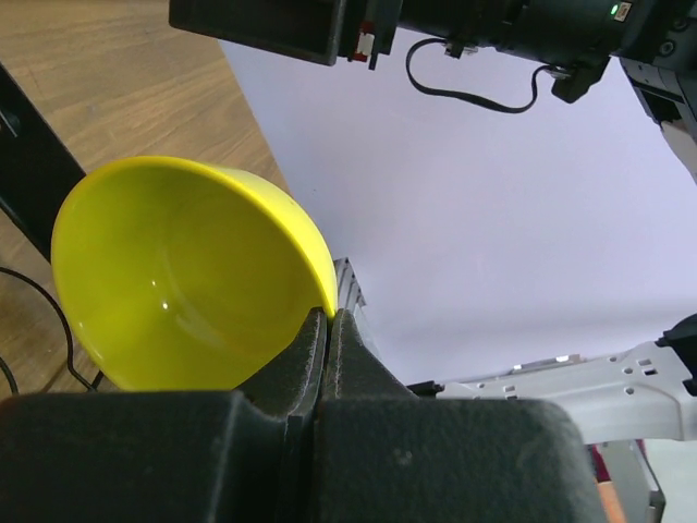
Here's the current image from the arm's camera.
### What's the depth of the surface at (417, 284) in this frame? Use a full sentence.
The distance from the camera to the surface at (417, 284) is 68.6 centimeters.

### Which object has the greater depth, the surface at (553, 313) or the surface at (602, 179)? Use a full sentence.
Ranking the surface at (553, 313) and the surface at (602, 179) by depth, the farther comes out as the surface at (553, 313).

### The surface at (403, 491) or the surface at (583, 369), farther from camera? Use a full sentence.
Given the surface at (403, 491) and the surface at (583, 369), the farther one from the lens is the surface at (583, 369).

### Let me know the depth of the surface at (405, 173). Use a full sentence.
The distance between the lens and the surface at (405, 173) is 58.8 centimeters.

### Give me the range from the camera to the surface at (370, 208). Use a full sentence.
In this image, the depth of the surface at (370, 208) is roughly 62.7 centimeters.

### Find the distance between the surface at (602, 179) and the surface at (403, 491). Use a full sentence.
The actual distance between the surface at (602, 179) and the surface at (403, 491) is close to 62.1 centimeters.

